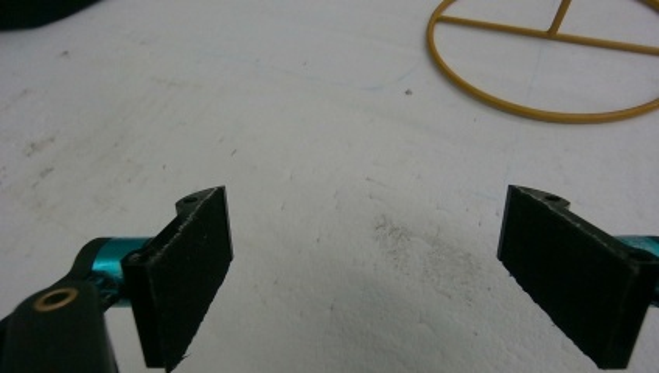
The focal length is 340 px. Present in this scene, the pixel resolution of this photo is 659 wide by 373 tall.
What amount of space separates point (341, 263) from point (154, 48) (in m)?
0.247

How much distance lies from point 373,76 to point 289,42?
0.079 meters

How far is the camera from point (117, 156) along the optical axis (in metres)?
0.215

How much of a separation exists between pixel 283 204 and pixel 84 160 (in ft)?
0.465

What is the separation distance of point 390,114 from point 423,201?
0.063m

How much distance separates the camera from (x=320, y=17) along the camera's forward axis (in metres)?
0.273

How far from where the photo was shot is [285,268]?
15.9cm

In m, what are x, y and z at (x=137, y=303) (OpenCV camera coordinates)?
(-0.036, 0.022, 0.063)

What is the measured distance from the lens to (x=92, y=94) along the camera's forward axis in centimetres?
25.7

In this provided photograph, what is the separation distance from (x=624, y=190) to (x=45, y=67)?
0.417 meters

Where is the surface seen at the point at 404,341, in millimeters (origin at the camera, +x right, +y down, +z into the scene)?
(31, 62, 136)

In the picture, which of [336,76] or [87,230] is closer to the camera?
[87,230]

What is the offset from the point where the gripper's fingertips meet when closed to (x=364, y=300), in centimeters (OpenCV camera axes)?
(0.7, 4.3, 3.4)

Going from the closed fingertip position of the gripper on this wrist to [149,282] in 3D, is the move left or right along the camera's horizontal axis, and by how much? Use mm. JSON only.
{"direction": "left", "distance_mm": 42}

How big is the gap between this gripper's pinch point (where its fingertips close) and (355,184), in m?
0.069

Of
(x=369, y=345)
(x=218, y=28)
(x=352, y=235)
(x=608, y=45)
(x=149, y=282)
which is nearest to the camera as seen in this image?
(x=149, y=282)

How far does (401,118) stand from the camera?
0.662ft

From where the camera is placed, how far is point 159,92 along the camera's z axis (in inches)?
9.72

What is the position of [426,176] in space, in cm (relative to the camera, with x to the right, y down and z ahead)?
(5.1, -0.5, 17.8)

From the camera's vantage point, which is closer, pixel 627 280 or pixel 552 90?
pixel 627 280

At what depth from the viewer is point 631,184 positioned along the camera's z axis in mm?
160

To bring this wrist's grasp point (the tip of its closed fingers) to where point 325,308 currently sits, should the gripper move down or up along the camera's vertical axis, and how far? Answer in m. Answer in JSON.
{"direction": "down", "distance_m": 0.047}

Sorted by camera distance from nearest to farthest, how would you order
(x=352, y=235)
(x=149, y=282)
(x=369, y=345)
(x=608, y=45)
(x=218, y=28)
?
1. (x=149, y=282)
2. (x=369, y=345)
3. (x=352, y=235)
4. (x=608, y=45)
5. (x=218, y=28)

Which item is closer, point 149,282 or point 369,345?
point 149,282

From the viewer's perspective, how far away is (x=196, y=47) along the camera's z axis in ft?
0.897

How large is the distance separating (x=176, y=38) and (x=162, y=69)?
4.2 centimetres

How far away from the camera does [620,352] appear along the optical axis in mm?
67
